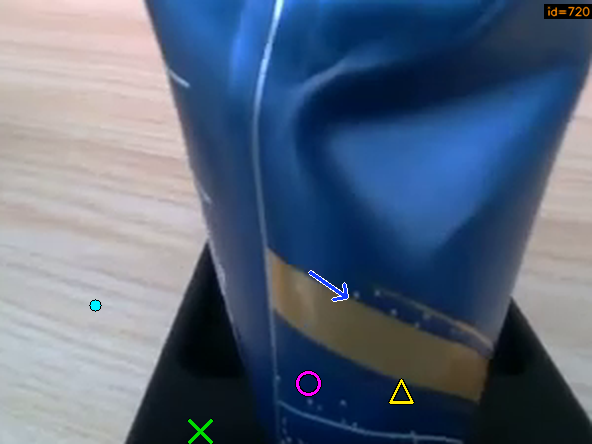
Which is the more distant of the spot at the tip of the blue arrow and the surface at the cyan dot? Comparing the spot at the tip of the blue arrow with the surface at the cyan dot, the object at greater depth is the surface at the cyan dot.
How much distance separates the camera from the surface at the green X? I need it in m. The image puts the surface at the green X at a depth of 0.074 m.
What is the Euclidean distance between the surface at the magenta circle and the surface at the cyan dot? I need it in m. The distance separating the surface at the magenta circle and the surface at the cyan dot is roughly 0.154 m.
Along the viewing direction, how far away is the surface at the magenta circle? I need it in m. The surface at the magenta circle has a depth from the camera of 0.063 m.
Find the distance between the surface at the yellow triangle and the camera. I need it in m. The range from the camera to the surface at the yellow triangle is 0.063 m.
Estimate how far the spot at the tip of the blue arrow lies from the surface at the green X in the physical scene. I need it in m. Taking depth into account, the surface at the green X and the spot at the tip of the blue arrow are 0.028 m apart.
